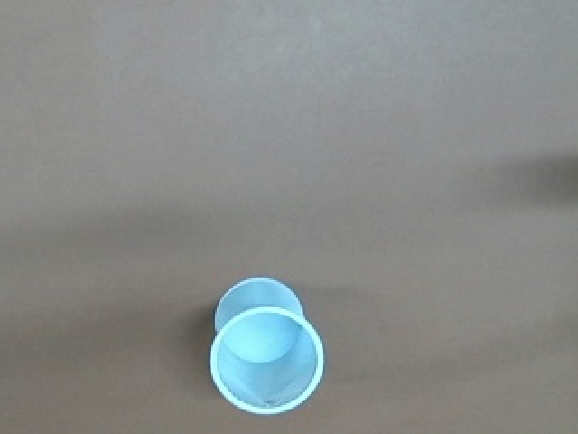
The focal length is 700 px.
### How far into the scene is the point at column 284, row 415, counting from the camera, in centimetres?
Around 66.9 cm.

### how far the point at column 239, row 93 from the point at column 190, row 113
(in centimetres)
Around 4.7 cm.

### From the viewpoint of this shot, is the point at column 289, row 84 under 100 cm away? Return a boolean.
True

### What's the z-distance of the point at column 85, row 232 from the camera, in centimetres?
Around 62.5 cm.

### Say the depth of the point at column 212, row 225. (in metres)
Around 0.635 m.

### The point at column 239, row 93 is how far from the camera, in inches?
Around 24.4 in.

